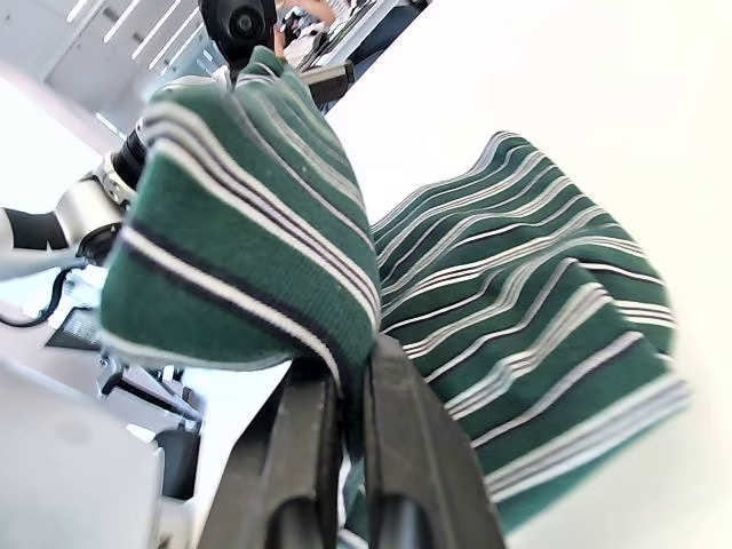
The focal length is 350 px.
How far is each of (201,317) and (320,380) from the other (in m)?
0.026

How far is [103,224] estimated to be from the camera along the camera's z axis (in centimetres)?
30.9

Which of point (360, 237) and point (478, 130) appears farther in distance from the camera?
point (478, 130)

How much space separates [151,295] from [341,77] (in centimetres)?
23.6

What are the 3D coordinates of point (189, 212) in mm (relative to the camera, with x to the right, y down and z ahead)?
(-32, -16, 65)

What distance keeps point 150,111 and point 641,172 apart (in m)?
0.226

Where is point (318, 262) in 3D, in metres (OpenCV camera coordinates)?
(-0.010, -0.008, 0.078)

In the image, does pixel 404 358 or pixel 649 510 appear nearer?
pixel 404 358

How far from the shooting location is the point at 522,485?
10.2cm

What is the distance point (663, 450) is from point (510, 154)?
0.195 meters

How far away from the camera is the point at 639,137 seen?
0.197 metres

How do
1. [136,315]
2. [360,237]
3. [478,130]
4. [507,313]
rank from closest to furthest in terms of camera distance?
[136,315], [360,237], [507,313], [478,130]

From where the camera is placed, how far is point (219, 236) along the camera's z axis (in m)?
0.067

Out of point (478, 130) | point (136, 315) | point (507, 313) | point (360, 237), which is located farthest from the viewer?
point (478, 130)

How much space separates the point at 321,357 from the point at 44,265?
0.383 metres

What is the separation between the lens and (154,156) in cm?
6.4

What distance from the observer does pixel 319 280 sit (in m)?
0.076

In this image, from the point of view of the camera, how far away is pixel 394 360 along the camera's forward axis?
0.072m

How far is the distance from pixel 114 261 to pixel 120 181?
313 millimetres

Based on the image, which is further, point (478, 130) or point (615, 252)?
point (478, 130)

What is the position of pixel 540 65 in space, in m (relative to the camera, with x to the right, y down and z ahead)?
(0.152, -0.201, 0.298)

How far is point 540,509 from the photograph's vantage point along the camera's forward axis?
10.5 cm

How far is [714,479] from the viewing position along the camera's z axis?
11.6cm
